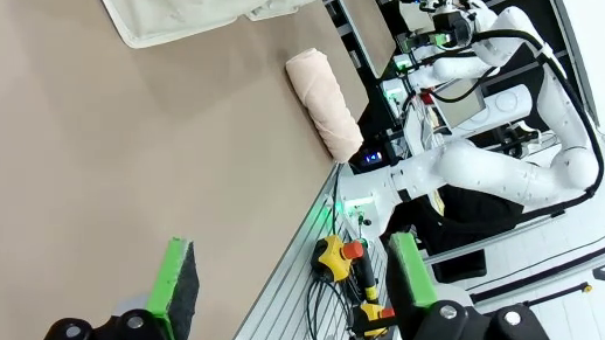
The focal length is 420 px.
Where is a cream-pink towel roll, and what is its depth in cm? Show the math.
Location: (322, 101)
Edges: (300, 52), (349, 159)
Apparent size = √((349 - 300)² + (159 - 52)²) = 118 px
Physical size ≈ 22.0 cm
Distance from the camera = focal length · physical size / apparent size = 420 · 22.0 / 118 = 78.3 cm
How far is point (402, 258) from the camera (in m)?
0.127
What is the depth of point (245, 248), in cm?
47.9
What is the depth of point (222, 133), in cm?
52.7
